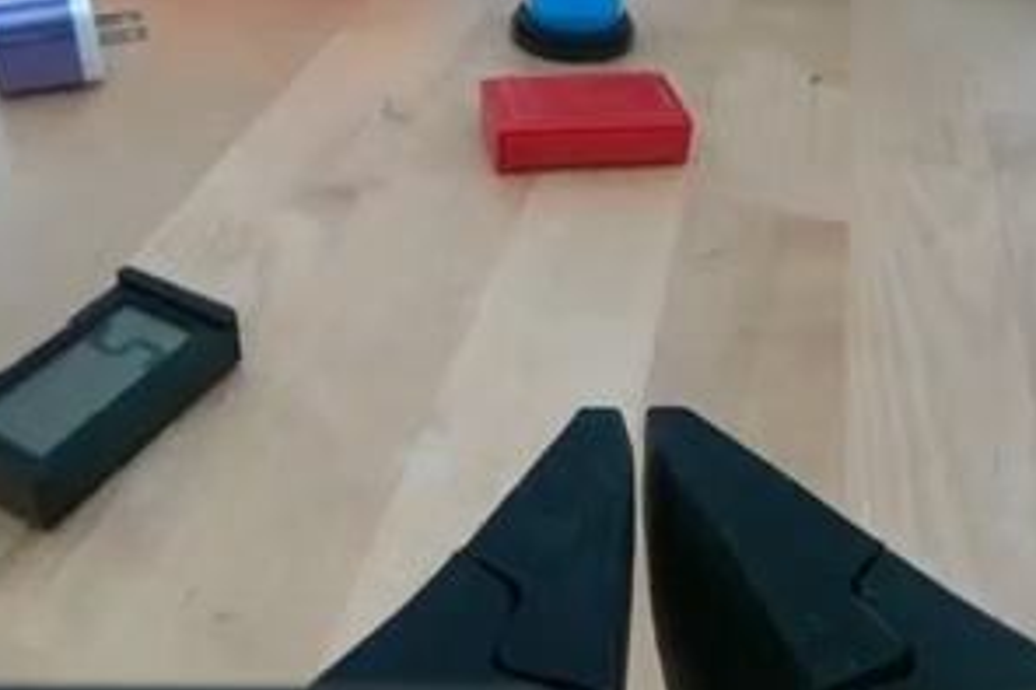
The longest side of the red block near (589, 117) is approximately 64 millimetres.
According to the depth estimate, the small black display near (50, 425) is 235 millimetres from the camera.
